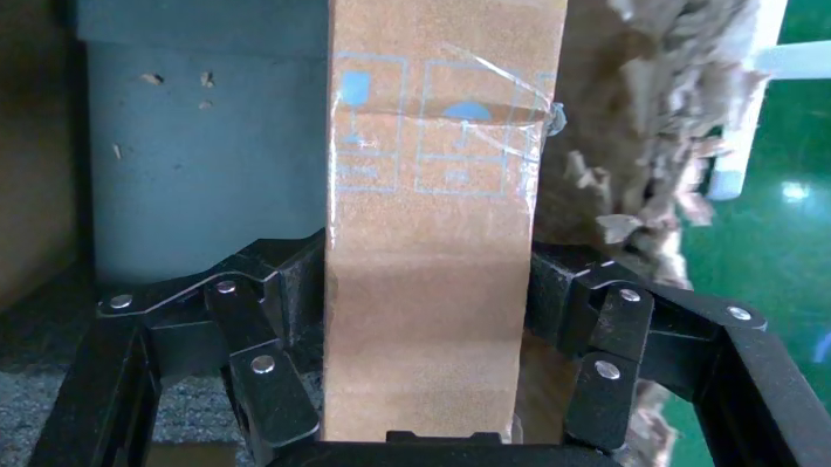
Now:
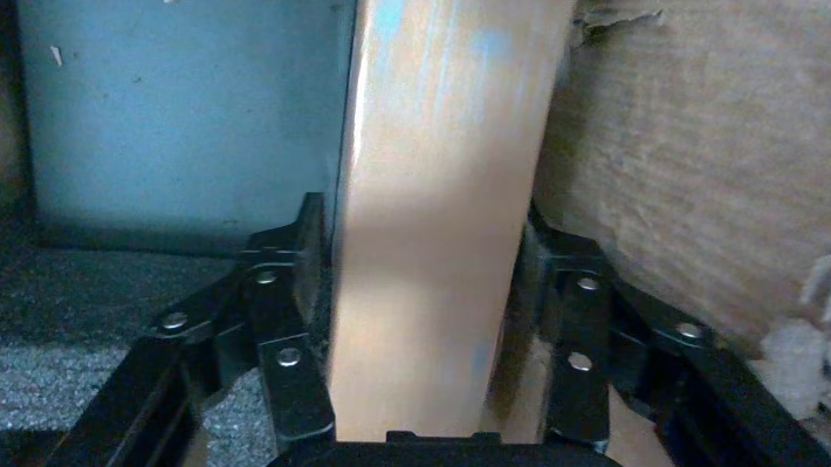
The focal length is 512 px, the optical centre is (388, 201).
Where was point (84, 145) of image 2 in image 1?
[135, 218]
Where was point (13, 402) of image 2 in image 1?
hidden
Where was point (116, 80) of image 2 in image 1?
[161, 167]
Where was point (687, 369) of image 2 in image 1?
on the gripper
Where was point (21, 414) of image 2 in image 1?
hidden
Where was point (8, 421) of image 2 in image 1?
hidden
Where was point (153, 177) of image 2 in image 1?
[189, 241]
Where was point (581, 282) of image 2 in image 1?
on the gripper
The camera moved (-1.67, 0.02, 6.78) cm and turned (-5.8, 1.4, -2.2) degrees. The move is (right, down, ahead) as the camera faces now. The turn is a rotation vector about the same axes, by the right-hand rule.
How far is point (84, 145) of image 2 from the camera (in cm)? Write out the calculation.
Same point in image 1: (135, 218)
Lens distortion: small
Without the rotation = (135, 218) rotated by (5.8, -1.4, 2.2) degrees = (119, 156)
Parallax in x = 119 - 84 = 35 px
Pixels from centre = 119 - 388 = -269 px
Depth = (focal length · move right - pixels from centre · move ahead) / parallax = (512 · (-1.67) - (-269) · 6.78) / 35 = (-855.04 - (-1823.82)) / 35 = 968.78 / 35 = 27.7 cm
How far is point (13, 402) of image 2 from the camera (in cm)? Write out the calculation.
Same point in image 1: hidden, so can't triangulate
Estimated depth ≈ 21.3 cm
